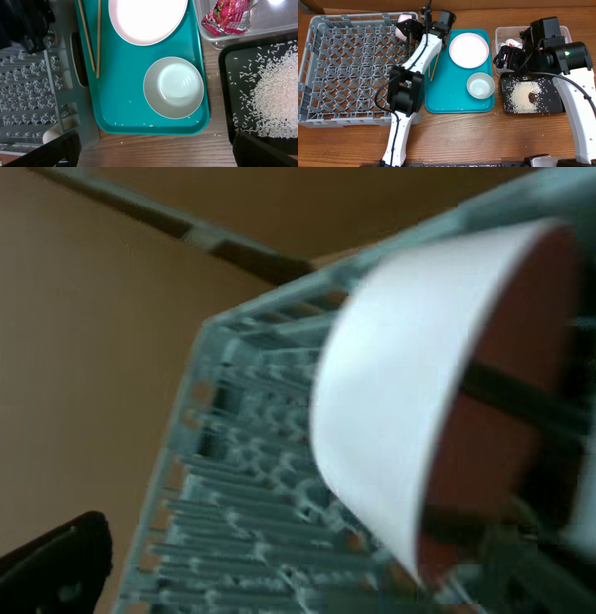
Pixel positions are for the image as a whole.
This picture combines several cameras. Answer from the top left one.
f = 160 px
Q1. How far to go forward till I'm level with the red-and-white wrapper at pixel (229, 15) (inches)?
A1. 6.6 inches more.

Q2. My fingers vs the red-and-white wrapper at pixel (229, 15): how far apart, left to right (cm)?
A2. About 10.1 centimeters to the right.

